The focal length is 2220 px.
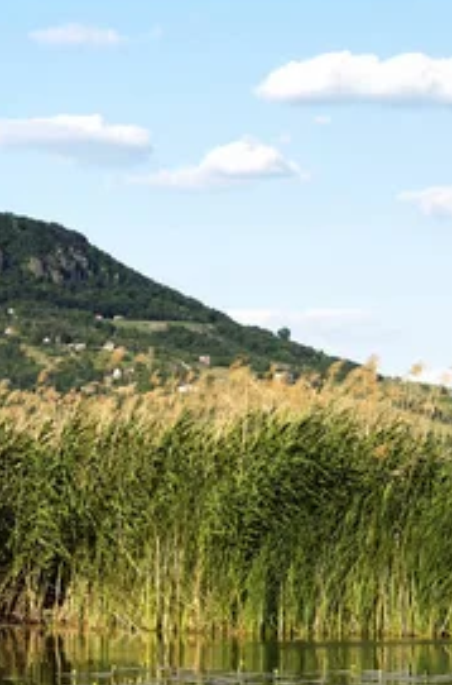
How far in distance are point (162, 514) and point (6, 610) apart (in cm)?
239

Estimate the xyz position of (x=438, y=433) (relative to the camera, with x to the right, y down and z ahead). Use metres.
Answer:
(2.08, 0.89, 21.74)

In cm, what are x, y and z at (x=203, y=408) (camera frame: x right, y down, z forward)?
(-23, 66, 2238)

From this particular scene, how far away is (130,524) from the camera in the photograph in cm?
2089

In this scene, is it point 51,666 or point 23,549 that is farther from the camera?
point 23,549

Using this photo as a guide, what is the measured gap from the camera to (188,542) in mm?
20562

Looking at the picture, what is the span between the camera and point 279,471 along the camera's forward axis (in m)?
20.5

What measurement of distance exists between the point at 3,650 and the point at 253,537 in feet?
8.52

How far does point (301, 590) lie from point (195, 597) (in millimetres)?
992

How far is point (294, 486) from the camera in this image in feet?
67.5

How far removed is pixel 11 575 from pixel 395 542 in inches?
153

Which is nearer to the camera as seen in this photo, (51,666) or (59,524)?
(51,666)

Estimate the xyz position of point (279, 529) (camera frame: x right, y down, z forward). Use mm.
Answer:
(488, 1722, 20424)

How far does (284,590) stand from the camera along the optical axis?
66.8ft

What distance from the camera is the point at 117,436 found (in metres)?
22.0

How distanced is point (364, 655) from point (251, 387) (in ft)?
14.6

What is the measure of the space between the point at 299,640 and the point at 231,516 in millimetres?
1282

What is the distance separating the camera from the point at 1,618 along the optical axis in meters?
22.1

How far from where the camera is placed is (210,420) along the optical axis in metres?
22.0

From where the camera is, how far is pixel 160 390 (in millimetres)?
23121
